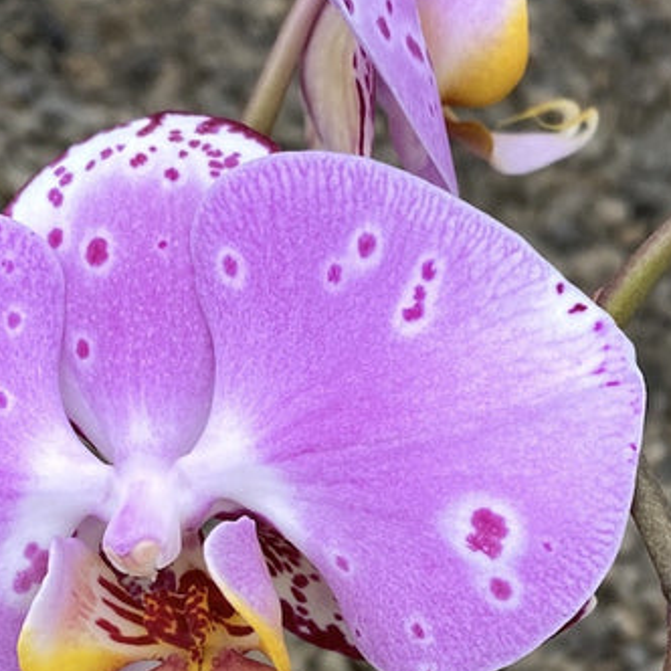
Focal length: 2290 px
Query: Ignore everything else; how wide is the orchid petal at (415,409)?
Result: roughly 6.2 centimeters
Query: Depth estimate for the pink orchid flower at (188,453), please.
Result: roughly 27.7 centimeters
